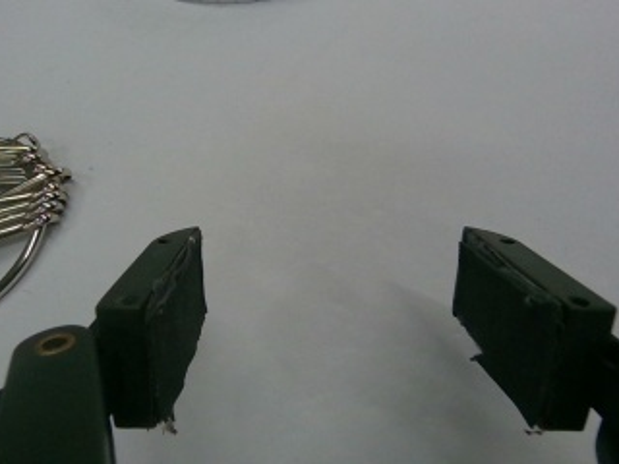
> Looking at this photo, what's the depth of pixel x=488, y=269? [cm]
8.4 cm
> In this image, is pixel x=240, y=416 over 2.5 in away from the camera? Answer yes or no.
yes
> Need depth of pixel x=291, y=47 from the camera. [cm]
19.0 cm
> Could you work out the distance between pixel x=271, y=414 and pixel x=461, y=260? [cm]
6.3 cm
